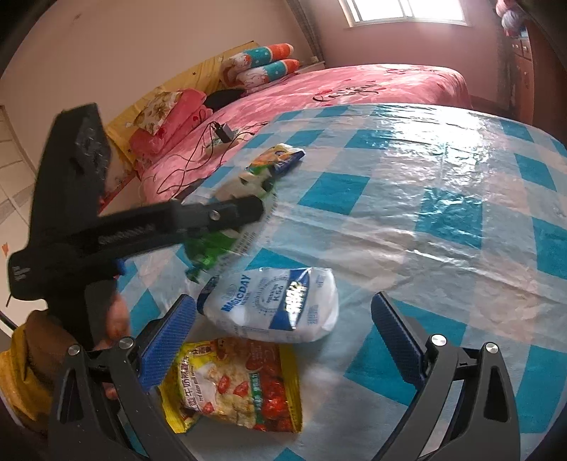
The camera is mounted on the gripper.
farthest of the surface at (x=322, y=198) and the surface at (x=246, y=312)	surface at (x=322, y=198)
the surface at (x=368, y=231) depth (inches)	6.3
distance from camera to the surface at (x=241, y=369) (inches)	4.2
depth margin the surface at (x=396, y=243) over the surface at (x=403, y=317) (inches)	2.4
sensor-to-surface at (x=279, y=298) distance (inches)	4.1
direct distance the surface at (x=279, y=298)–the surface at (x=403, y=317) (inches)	2.4
